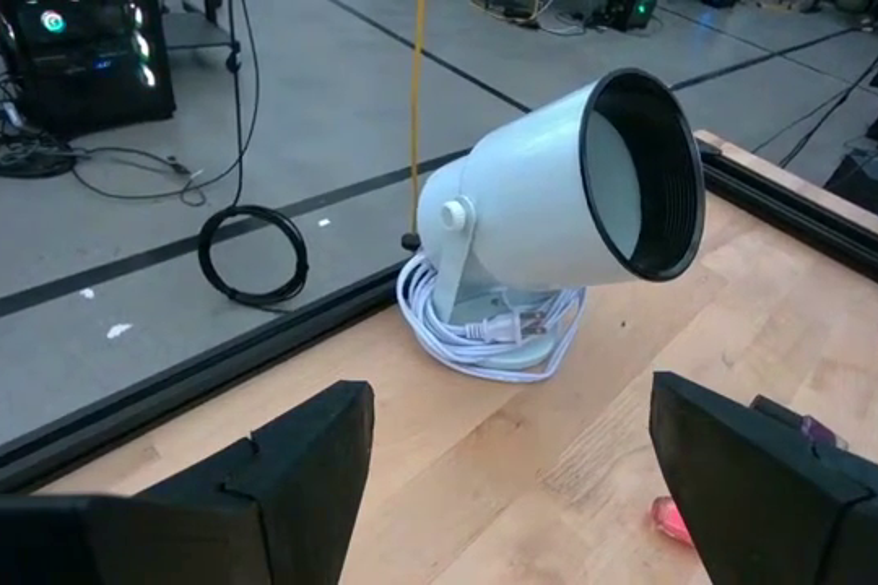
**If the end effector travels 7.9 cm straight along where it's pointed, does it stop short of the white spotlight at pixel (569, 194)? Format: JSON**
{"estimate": true}

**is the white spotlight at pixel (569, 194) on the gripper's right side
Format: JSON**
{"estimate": true}

